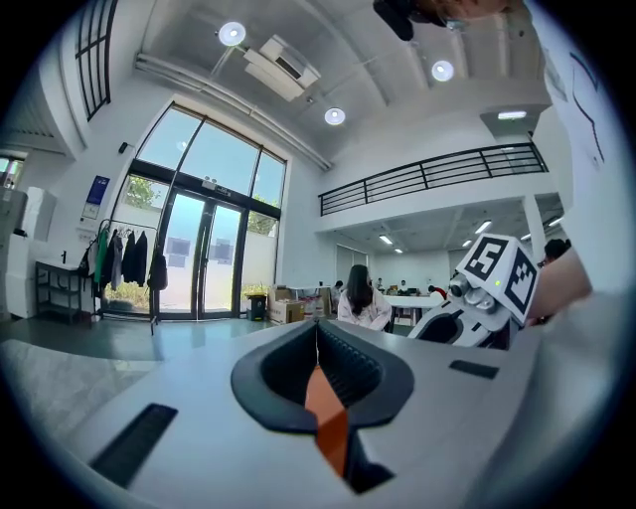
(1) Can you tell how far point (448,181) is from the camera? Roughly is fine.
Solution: About 2.4 m
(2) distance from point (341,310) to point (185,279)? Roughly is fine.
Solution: About 2.7 m
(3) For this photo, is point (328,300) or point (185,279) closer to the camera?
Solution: Point (185,279)
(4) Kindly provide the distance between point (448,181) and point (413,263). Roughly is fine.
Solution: About 4.6 m
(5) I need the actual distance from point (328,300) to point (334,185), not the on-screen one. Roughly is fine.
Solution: About 3.4 m
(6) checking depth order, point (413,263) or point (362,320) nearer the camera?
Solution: Point (362,320)
